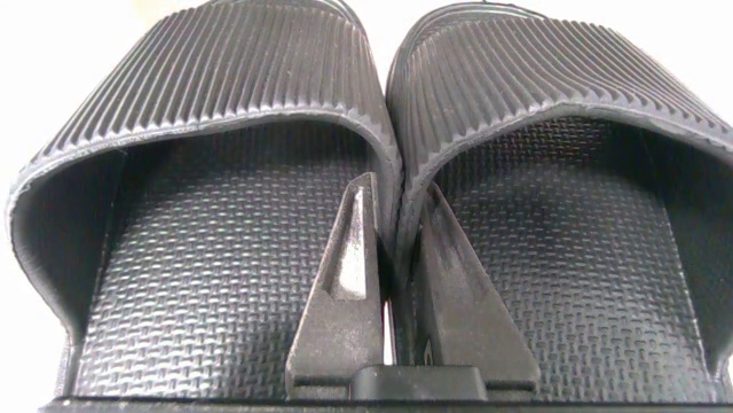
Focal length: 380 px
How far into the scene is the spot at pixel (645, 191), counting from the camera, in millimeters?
About 149 mm
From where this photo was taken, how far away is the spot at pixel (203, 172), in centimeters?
About 14.6 cm
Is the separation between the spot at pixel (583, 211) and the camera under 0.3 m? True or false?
True
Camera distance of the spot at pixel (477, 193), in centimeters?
About 15.2 cm
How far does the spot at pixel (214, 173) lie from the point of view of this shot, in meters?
About 0.146 m
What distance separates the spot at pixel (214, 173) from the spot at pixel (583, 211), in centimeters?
About 14.8 cm
